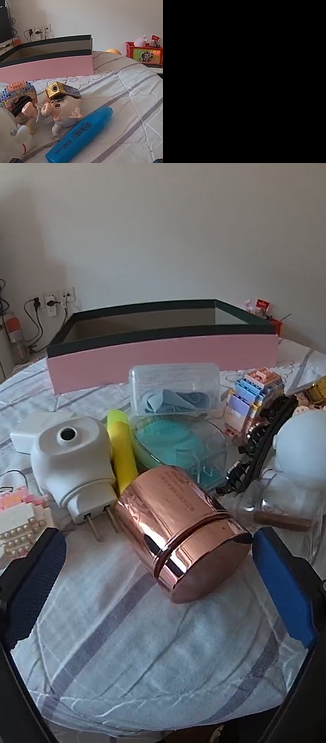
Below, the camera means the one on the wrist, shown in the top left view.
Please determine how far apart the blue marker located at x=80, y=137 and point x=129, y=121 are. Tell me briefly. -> Roughly 0.071 m.
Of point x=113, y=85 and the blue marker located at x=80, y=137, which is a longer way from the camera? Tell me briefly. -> Point x=113, y=85 is deeper.
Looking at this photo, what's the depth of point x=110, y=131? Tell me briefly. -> Somewhere near 0.173 m.
